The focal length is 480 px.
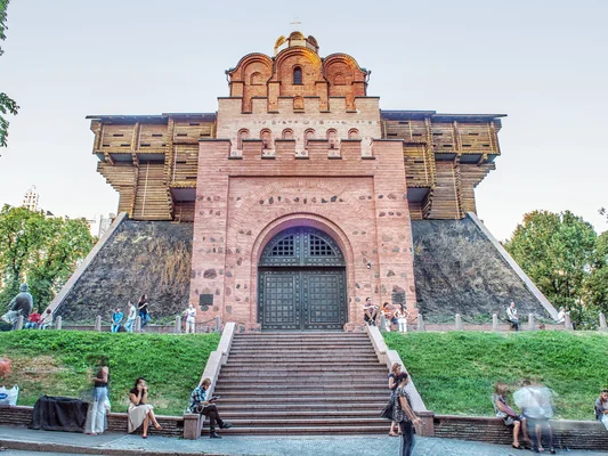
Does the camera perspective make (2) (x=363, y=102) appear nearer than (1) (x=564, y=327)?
No

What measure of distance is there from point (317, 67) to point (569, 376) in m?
19.7

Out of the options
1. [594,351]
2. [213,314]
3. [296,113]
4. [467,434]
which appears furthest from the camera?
[296,113]

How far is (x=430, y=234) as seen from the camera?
27505 millimetres

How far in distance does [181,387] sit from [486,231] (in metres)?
20.6

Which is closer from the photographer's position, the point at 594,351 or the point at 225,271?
the point at 594,351

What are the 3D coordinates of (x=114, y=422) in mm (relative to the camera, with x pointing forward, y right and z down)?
(10237, -4029, 4135)

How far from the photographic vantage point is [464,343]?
15614 millimetres

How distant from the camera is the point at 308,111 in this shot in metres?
25.3

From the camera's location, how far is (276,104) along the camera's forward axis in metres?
25.6

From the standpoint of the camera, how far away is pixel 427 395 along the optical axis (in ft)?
40.0

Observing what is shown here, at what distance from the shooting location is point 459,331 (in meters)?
17.0

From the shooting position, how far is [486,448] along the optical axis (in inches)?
369

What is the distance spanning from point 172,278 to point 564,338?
1742 cm

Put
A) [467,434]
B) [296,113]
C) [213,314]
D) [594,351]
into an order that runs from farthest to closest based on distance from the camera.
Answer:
[296,113] > [213,314] > [594,351] > [467,434]

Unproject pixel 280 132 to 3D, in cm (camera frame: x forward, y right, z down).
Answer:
(2500, -124, -493)

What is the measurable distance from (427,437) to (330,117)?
716 inches

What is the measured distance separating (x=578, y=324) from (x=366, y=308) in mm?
22305

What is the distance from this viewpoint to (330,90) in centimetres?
2651

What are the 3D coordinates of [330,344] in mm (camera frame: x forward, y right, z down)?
(15688, 847, 3782)

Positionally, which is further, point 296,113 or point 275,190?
point 296,113

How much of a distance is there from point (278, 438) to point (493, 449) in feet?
13.8

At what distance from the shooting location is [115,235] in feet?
89.3
